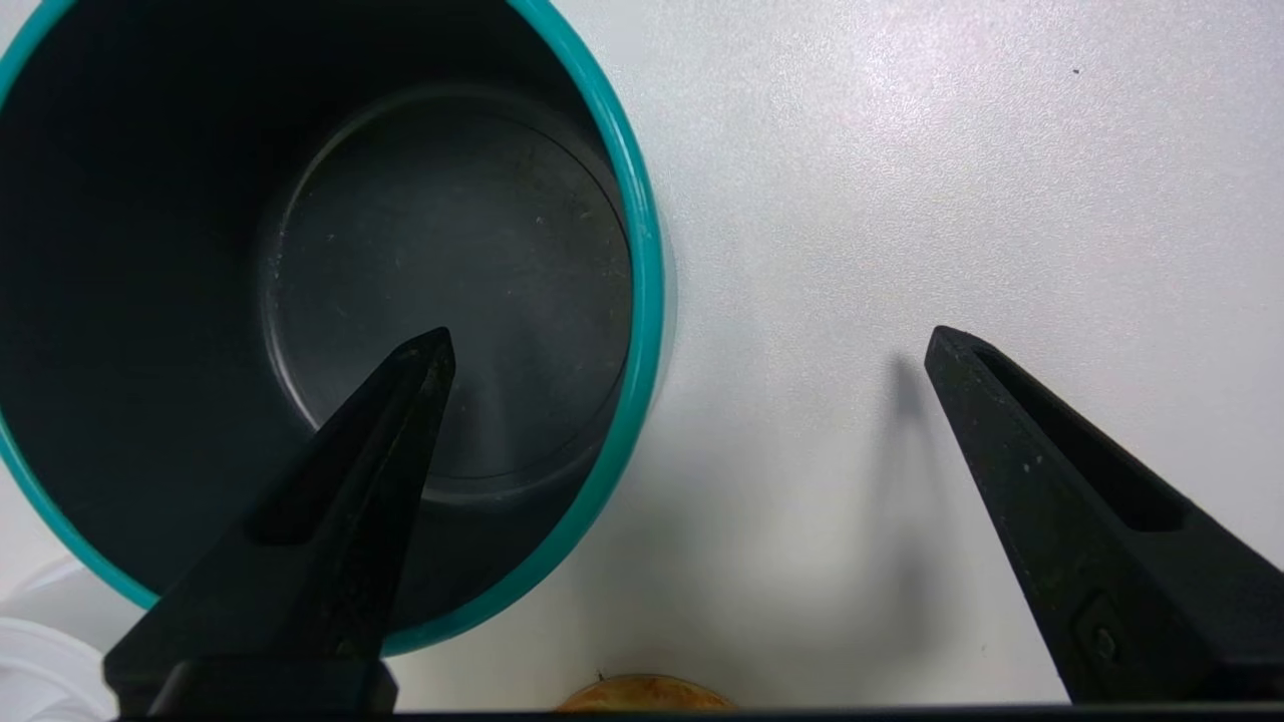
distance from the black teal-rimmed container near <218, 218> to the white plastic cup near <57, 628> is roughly 104 mm
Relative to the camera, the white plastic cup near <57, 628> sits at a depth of 151 mm.
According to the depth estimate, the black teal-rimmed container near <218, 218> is 144 mm from the camera.
